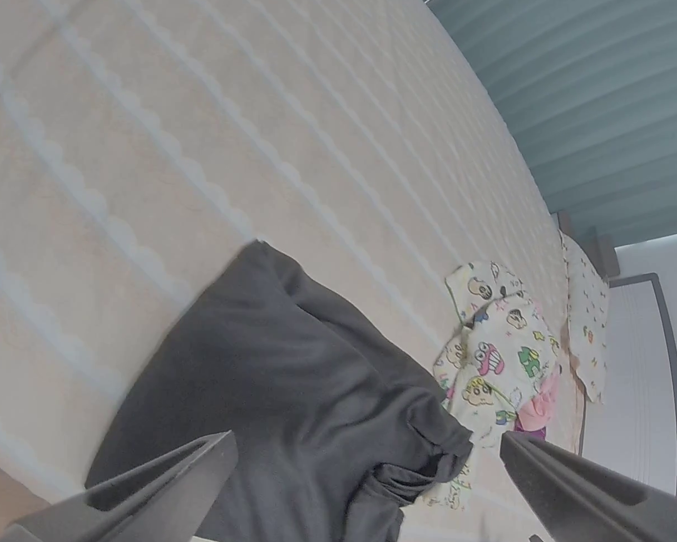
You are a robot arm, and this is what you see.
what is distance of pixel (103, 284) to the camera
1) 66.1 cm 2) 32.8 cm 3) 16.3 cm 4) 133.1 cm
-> 3
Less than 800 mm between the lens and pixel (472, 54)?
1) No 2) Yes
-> 1
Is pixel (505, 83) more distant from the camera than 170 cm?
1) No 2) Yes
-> 1
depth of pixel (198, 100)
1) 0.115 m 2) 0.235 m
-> 2
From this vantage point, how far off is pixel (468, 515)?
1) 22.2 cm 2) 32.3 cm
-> 2
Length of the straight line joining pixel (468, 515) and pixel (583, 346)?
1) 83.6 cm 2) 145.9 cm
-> 1
